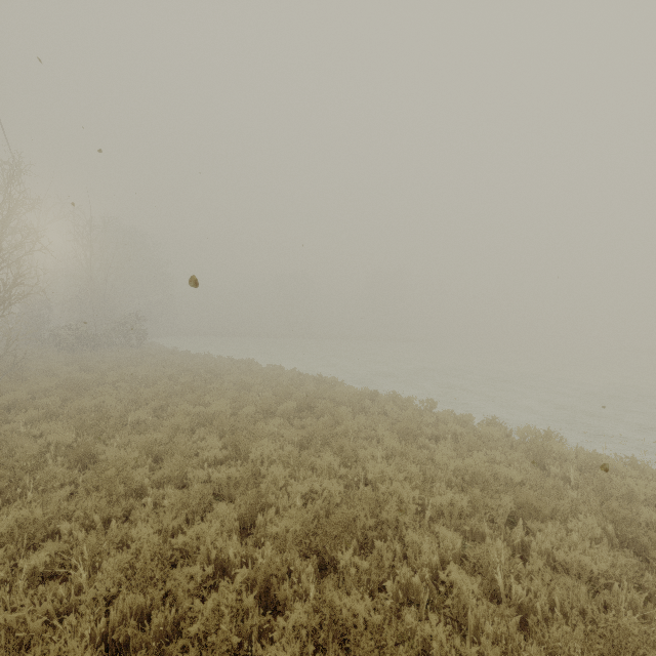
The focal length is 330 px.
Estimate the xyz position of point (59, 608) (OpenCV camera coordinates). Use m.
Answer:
(-2.78, 2.91, 3.40)

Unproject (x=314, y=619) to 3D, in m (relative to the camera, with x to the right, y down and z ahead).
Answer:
(-0.13, 2.79, 3.14)

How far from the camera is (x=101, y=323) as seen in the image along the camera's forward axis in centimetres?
2991

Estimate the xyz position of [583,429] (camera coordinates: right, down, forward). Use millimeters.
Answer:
(8631, 3442, 11070)

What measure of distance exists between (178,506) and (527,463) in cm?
681

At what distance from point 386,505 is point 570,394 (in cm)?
1706

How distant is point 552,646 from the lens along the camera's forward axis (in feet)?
10.1

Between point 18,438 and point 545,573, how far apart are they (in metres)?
9.74

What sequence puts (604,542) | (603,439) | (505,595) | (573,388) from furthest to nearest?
(573,388) > (603,439) > (604,542) > (505,595)

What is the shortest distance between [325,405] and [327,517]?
4.81 meters

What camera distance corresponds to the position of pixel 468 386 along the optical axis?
1828 centimetres

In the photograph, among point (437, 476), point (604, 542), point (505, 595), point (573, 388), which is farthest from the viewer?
point (573, 388)

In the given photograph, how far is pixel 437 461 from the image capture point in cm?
661

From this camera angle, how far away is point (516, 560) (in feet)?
12.8

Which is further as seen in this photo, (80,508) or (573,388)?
(573,388)

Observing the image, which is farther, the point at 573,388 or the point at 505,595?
the point at 573,388

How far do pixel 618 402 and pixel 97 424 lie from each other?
20.8 meters

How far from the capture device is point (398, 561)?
13.2 ft

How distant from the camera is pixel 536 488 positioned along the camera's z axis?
5.97 meters

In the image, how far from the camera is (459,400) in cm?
1498

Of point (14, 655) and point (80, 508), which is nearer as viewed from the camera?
point (14, 655)

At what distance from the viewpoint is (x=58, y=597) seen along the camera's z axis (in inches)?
137
